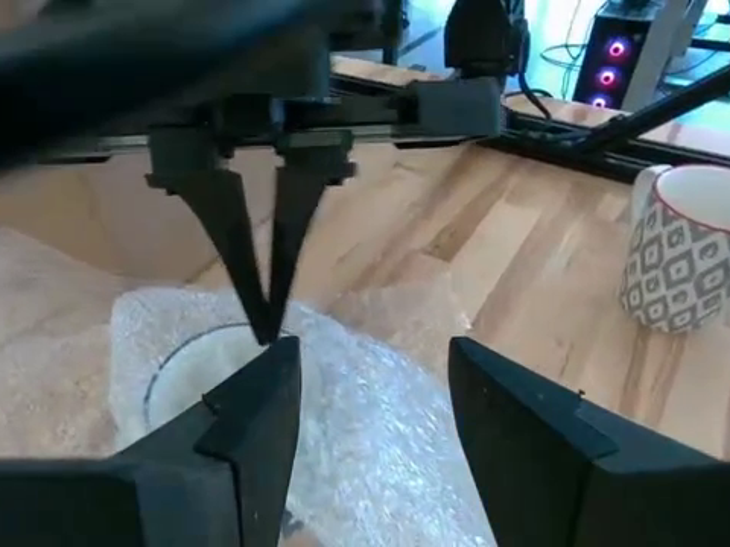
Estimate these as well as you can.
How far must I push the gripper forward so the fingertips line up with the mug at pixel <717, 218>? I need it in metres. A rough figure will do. 0.21
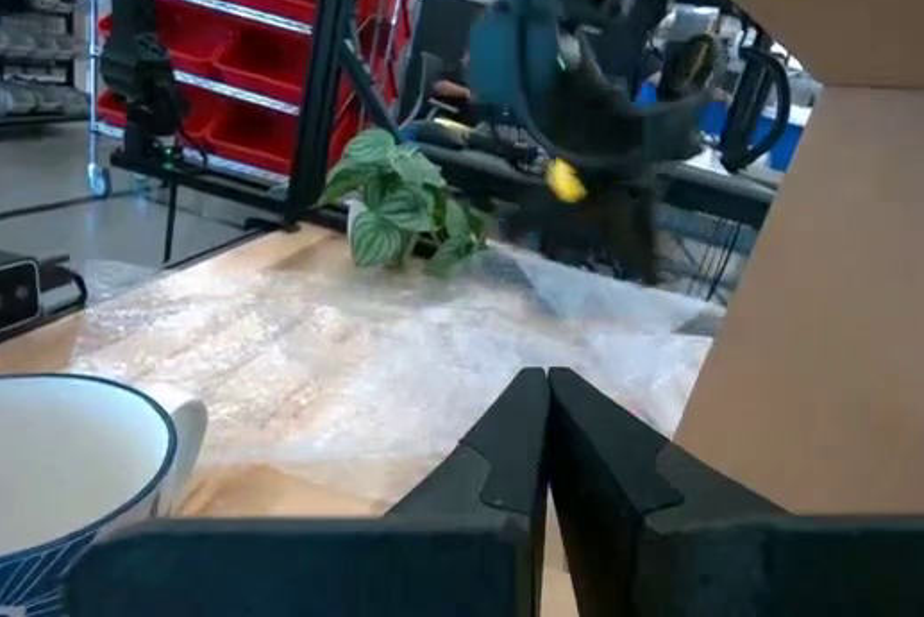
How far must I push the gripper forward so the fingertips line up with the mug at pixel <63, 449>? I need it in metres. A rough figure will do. 0.06
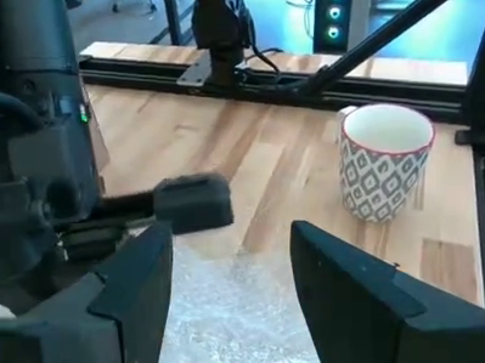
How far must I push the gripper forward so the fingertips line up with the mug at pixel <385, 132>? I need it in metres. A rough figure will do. 0.28
